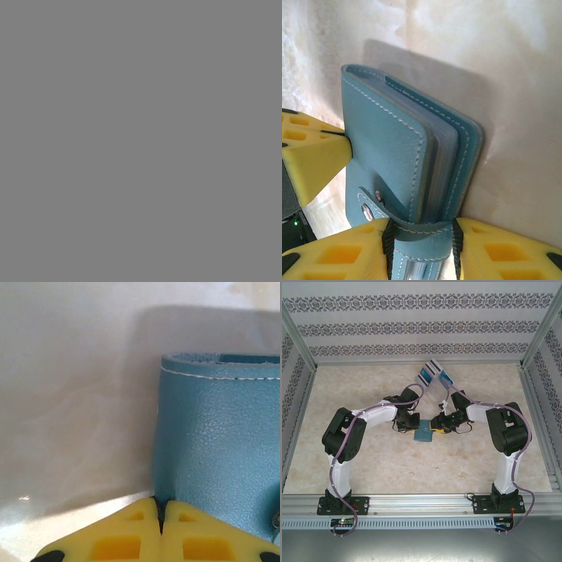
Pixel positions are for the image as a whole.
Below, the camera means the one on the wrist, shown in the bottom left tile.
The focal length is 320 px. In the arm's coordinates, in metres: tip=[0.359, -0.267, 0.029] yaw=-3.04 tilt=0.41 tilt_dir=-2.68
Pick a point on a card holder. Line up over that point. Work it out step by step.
Card holder: pixel (253, 447)
Where the gripper would land: (147, 493)
Offset right in the image ≈ 0.025 m
Offset up in the image ≈ 0.022 m
Image right, in the arm's axes = (cos(yaw), sin(yaw)) = (cos(-3.04), sin(-3.04)) = (-0.995, -0.101)
Image up, in the arm's axes = (-sin(yaw), cos(yaw)) = (0.101, -0.995)
Move = offset right × image right + offset up × image up = 0.025 × (-0.995, -0.101) + 0.022 × (0.101, -0.995) = (-0.023, -0.024) m
Goal = tip + move = (0.359, -0.267) + (-0.023, -0.024) = (0.336, -0.291) m
Distance to move = √((-0.023)² + (-0.024)²) = 0.033 m
Lined up already (within 0.02 m)? 0.033 ≥ 0.02, so no
